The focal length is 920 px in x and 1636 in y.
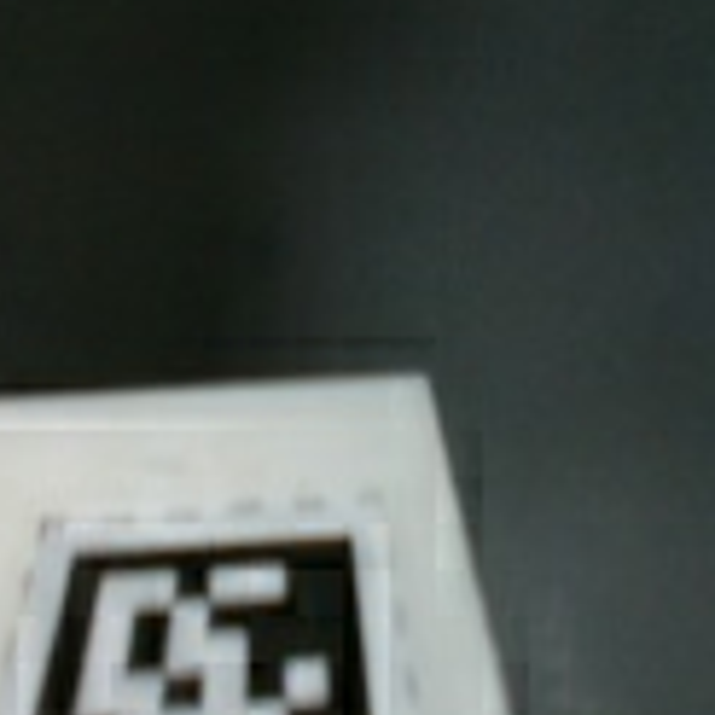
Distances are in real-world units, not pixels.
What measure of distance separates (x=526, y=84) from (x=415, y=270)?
21mm

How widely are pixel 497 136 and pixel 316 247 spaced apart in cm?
2.6

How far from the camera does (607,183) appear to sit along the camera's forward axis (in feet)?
0.430

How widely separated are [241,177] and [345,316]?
1.9 centimetres

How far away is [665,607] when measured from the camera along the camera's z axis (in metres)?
0.144

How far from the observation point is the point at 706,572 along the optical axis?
14.3 centimetres

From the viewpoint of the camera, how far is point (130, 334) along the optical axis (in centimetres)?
13.0

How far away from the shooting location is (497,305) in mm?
133

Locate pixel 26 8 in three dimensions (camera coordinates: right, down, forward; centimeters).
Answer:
(-4.4, -2.6, 12.1)

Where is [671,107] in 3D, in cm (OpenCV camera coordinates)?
(4.3, -1.9, 13.0)

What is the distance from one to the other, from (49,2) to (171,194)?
21mm

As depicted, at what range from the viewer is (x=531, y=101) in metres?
0.128

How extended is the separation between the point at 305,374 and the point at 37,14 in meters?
0.046

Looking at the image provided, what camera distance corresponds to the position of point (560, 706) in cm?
14.6

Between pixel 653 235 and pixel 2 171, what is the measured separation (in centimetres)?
9.1

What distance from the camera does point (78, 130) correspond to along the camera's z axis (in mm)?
124

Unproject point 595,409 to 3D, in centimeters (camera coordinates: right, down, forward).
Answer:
(3.5, 0.4, 13.7)

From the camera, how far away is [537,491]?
0.139 meters
